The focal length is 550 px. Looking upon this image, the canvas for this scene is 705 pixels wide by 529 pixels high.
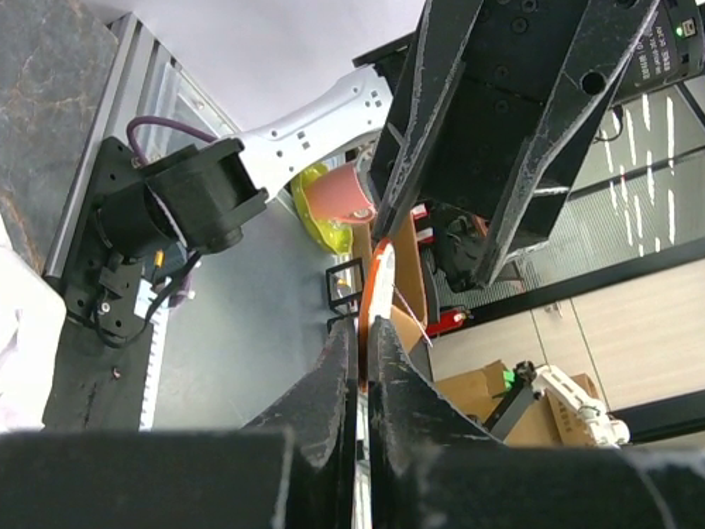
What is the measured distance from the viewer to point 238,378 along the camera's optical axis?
2.049 ft

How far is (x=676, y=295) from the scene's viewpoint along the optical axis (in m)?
3.381

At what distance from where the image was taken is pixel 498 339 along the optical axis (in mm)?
3800

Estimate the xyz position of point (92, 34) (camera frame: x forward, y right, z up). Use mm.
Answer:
(586, -277, 245)

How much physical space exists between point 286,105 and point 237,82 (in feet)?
0.265

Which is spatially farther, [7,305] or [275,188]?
[275,188]

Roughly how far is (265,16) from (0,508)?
72.9 centimetres

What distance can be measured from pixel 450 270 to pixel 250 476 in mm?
3607

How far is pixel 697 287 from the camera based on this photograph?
3343 millimetres

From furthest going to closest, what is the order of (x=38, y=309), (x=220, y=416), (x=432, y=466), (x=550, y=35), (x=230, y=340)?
(x=230, y=340), (x=220, y=416), (x=38, y=309), (x=550, y=35), (x=432, y=466)

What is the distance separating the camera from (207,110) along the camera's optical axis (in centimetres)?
75.7

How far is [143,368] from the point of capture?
0.496 m

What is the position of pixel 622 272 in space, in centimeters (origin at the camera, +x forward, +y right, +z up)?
(360.2, 179.7, -5.6)

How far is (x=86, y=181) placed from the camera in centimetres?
50.9

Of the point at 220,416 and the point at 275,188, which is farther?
the point at 220,416

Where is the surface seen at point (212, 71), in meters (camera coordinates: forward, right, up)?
(0.743, -0.189, 0.261)

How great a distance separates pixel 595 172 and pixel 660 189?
46.8 cm

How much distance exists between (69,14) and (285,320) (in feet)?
1.432

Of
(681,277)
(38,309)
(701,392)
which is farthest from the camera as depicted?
(681,277)

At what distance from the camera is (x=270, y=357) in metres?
0.699

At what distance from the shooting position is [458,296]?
4.074 metres

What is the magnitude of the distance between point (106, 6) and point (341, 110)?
35.1cm

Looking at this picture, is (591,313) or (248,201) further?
(591,313)
